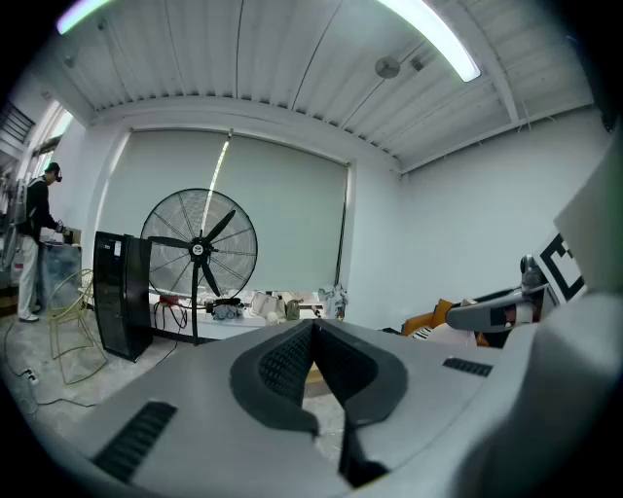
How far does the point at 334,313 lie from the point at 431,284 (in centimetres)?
138.3

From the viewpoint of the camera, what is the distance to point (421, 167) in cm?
184.6

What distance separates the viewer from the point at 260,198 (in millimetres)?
1622

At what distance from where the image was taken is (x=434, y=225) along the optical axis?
1.67 metres

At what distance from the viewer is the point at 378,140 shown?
1.78 meters

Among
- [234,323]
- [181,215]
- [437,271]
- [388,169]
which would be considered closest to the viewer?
[181,215]

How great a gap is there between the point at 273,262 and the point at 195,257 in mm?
940

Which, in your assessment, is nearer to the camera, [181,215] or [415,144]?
[181,215]

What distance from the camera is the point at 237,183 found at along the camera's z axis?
1518 mm

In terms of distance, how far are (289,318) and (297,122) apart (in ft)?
7.54

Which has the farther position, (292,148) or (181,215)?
(292,148)

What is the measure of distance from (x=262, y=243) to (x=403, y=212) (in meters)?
2.23

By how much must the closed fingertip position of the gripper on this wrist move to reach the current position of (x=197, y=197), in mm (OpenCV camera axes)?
(-725, -377, 653)

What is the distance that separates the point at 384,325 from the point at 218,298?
2.31 m

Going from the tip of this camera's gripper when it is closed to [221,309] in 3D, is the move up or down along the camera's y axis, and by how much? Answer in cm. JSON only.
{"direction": "down", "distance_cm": 54.1}

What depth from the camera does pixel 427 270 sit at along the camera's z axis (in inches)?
67.44

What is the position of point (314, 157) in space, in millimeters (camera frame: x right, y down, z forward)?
(50, -1302, 1878)

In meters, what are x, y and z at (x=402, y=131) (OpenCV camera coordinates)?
(1.225, -1.584, 1.478)

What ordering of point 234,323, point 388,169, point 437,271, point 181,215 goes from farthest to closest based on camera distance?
1. point 388,169
2. point 437,271
3. point 234,323
4. point 181,215

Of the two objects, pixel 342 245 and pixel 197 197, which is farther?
pixel 342 245

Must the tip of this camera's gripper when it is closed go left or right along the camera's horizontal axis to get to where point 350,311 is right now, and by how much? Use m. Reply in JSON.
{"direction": "right", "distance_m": 0.503}

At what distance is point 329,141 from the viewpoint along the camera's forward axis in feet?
5.60

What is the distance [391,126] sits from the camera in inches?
57.57

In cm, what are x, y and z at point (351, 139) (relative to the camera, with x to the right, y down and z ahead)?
(56.5, -153.2, 173.7)

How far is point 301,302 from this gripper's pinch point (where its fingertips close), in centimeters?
175.3

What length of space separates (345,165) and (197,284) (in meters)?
2.33

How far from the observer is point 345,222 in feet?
6.61
